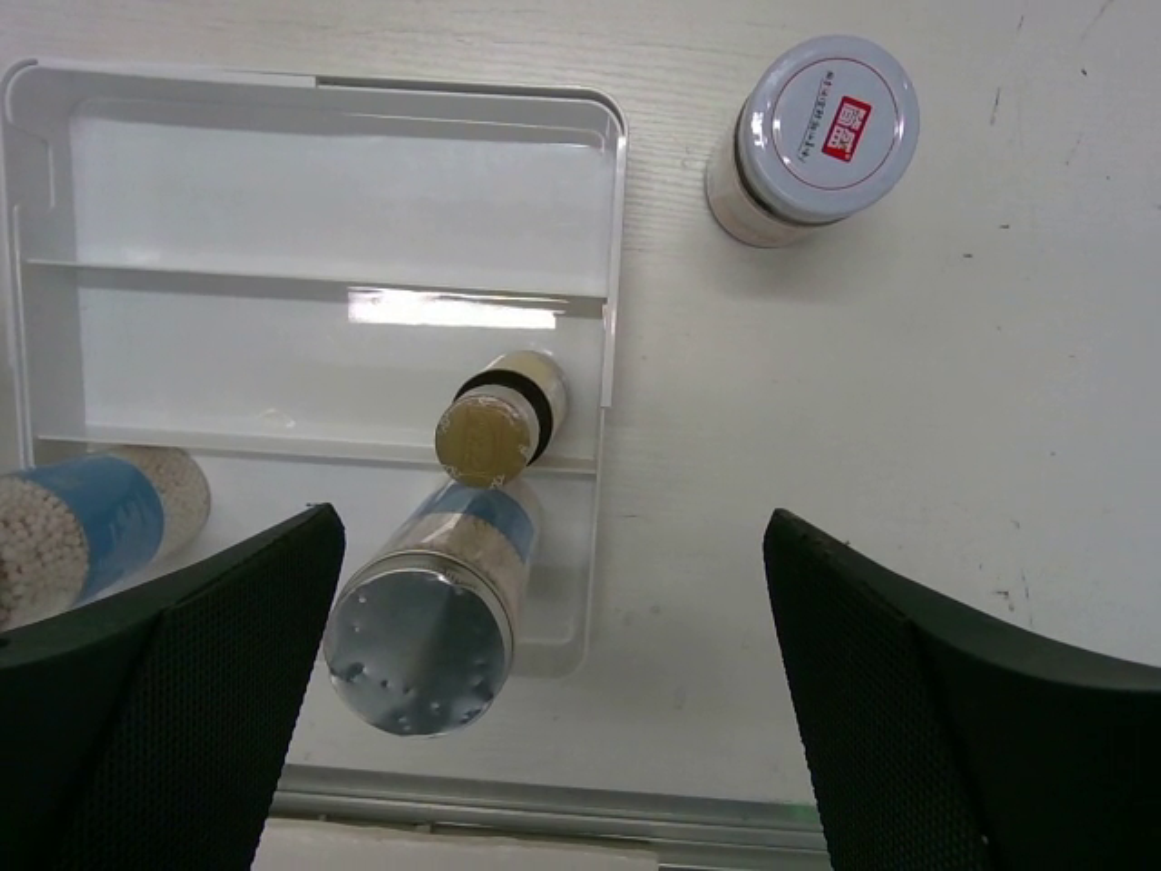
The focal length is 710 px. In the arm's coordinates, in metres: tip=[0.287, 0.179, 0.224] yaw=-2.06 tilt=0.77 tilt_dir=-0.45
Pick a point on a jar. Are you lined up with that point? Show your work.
Jar: pixel (824, 135)
Where the gripper would land if lowered straight down: (583, 428)
Error right in the image: about 0.087 m
Error up in the image: about 0.114 m
Image right, in the arm's axes = (cos(yaw), sin(yaw)) = (cos(-2.06), sin(-2.06)) = (-0.470, -0.883)
Image up, in the arm's axes = (-sin(yaw), cos(yaw)) = (0.883, -0.470)
Move = error right * image right + error up * image up = 0.087 * (-0.470, -0.883) + 0.114 * (0.883, -0.470) = (0.060, -0.130) m
Goal = tip + move = (0.287, 0.179) + (0.060, -0.130) = (0.347, 0.049) m
Length of the move = sqrt(0.060^2 + (-0.130)^2) = 0.143 m
Lined up (within 0.02 m)? 0.143 >= 0.02, so no
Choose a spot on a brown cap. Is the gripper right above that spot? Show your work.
Brown cap: pixel (485, 445)
Where the gripper would land if lowered straight down: (583, 428)
Error right in the image: about -0.024 m
Error up in the image: about 0.010 m (as if seen from straight overhead; perspective puts the point's pixel below the landing spot)
Image right, in the arm's axes = (cos(yaw), sin(yaw)) = (cos(-2.06), sin(-2.06)) = (-0.470, -0.883)
Image up, in the arm's axes = (-sin(yaw), cos(yaw)) = (0.883, -0.470)
Move = error right * image right + error up * image up = -0.024 * (-0.470, -0.883) + 0.010 * (0.883, -0.470) = (0.020, 0.016) m
Goal = tip + move = (0.287, 0.179) + (0.020, 0.016) = (0.307, 0.195) m
Length of the move = sqrt(0.020^2 + 0.016^2) = 0.026 m
Lined up (within 0.02 m)? 0.026 >= 0.02, so no
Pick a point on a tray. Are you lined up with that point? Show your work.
Tray: pixel (267, 267)
Where the gripper would land if lowered straight down: (583, 428)
Error right in the image: about -0.155 m
Error up in the image: about 0.078 m
Image right, in the arm's axes = (cos(yaw), sin(yaw)) = (cos(-2.06), sin(-2.06)) = (-0.470, -0.883)
Image up, in the arm's axes = (-sin(yaw), cos(yaw)) = (0.883, -0.470)
Move = error right * image right + error up * image up = -0.155 * (-0.470, -0.883) + 0.078 * (0.883, -0.470) = (0.142, 0.100) m
Goal = tip + move = (0.287, 0.179) + (0.142, 0.100) = (0.429, 0.279) m
Length of the move = sqrt(0.142^2 + 0.100^2) = 0.174 m
Lined up (within 0.02 m)? 0.174 >= 0.02, so no
